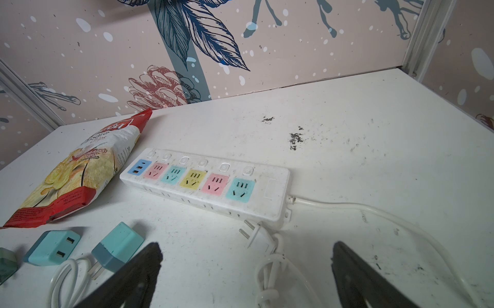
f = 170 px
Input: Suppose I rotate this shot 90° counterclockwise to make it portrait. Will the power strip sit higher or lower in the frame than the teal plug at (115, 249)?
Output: higher
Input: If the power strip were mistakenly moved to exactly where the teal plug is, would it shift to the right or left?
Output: left
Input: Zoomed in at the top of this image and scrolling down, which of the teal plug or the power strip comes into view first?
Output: the power strip
